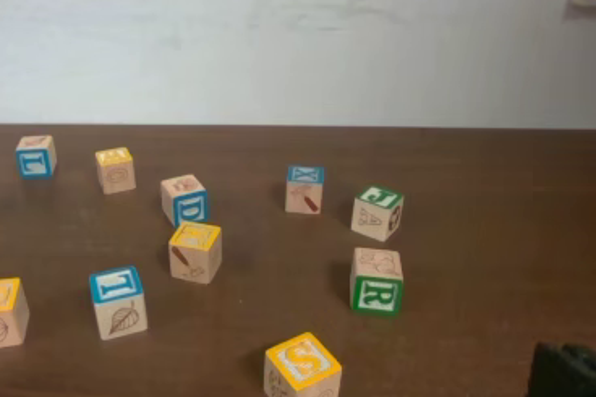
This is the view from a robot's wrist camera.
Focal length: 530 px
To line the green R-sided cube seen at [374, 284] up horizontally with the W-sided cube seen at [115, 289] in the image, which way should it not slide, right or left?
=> Right.
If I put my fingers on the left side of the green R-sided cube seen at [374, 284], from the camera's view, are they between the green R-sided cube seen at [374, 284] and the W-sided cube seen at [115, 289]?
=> Yes.
